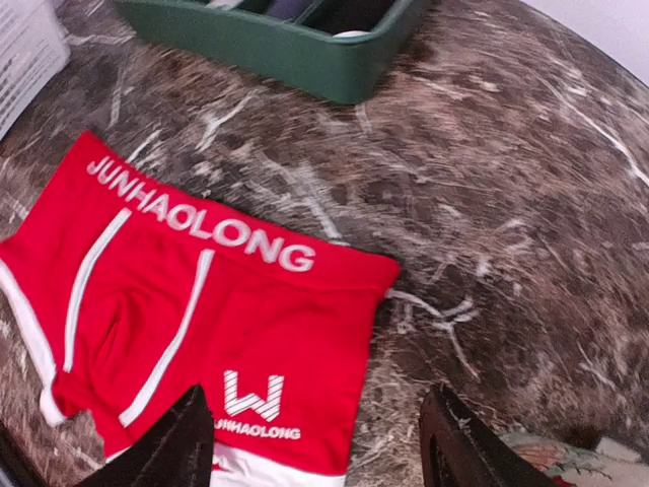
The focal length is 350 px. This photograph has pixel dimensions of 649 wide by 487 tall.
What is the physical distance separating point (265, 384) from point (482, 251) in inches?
6.81

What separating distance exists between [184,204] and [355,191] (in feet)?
0.420

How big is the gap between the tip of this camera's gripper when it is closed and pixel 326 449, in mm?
128

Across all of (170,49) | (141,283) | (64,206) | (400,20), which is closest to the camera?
(400,20)

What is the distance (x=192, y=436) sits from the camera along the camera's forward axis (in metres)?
0.069

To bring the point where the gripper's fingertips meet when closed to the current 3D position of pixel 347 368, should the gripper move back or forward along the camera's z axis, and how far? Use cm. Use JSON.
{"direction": "forward", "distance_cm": 11.5}

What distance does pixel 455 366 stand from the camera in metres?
0.209

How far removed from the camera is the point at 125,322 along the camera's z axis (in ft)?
0.741

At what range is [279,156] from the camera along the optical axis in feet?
0.847

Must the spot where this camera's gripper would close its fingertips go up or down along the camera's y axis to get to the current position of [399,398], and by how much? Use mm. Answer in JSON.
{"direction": "down", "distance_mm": 49}

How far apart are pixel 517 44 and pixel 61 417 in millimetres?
541

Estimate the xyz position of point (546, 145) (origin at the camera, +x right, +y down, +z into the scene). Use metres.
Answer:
(0.196, -0.083, 0.242)

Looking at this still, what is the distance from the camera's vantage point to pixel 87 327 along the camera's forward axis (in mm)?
230

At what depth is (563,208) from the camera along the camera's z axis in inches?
8.97

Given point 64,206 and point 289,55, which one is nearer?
point 289,55

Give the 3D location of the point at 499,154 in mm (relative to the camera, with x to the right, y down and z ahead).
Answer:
(146, -71, 244)

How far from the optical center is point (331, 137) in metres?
0.258

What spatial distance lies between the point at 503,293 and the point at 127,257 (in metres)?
0.279

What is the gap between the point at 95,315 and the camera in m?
0.232

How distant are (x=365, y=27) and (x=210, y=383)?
26.6 centimetres

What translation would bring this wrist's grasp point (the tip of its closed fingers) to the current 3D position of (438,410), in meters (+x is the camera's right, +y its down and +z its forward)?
(0.031, -0.010, -0.016)

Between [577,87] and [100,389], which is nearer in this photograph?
[100,389]

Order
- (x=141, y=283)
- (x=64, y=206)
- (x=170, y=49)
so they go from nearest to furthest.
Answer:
(x=141, y=283) → (x=64, y=206) → (x=170, y=49)

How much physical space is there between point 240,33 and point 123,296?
214 mm

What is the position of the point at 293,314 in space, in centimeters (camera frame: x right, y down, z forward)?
(-1.4, 4.5, 22.0)

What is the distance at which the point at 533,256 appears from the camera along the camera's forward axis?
0.728 ft

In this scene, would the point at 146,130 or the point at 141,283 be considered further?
the point at 146,130
